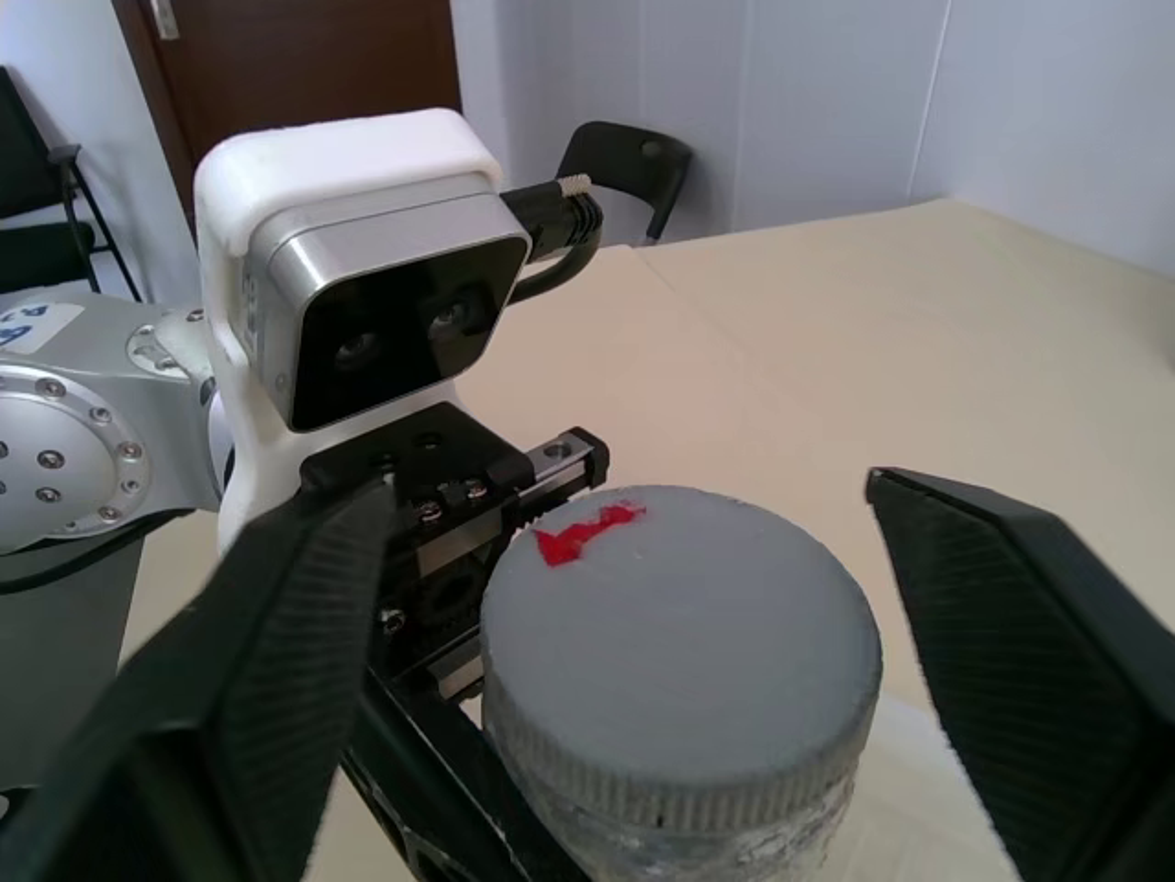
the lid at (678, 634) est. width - 0.04 m
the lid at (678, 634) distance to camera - 0.08 m
